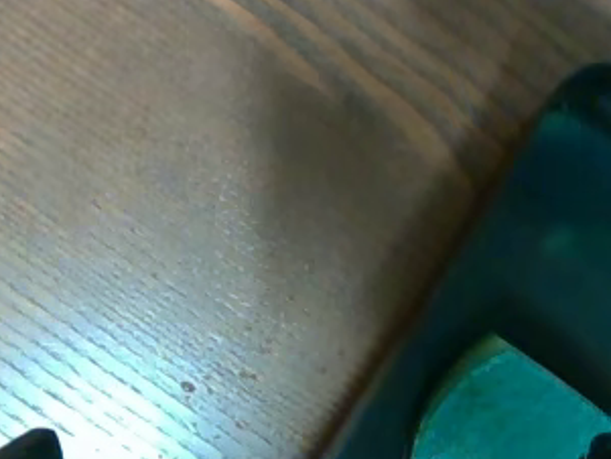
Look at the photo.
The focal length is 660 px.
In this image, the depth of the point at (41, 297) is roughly 9.4 inches.
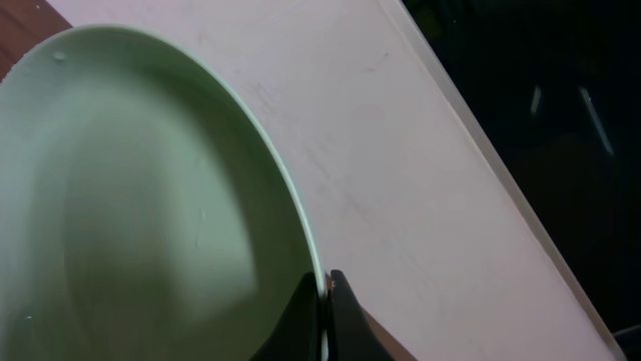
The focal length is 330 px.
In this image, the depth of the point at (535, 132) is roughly 19.8 inches.
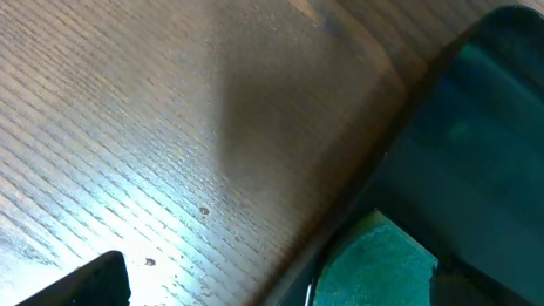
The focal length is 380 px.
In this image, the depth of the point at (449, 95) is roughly 8.4 inches.
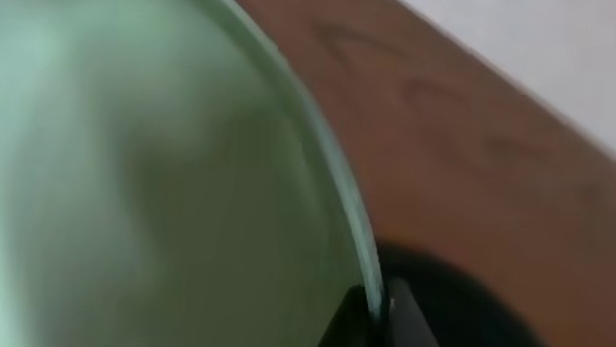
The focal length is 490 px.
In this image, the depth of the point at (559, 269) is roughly 16.0 inches.
